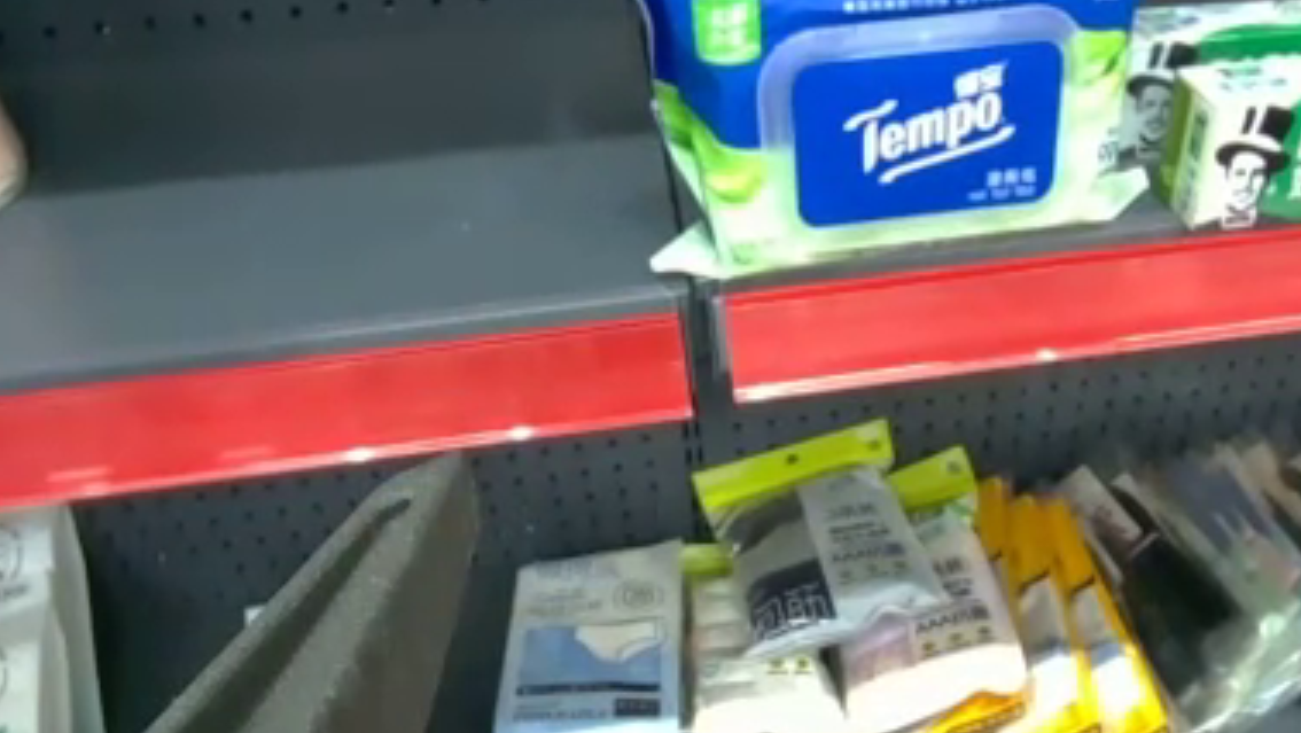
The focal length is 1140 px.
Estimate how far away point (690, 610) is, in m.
0.82
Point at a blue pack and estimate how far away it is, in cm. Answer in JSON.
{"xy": [889, 108], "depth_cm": 38.6}
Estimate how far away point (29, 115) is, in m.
0.55
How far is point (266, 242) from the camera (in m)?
0.45
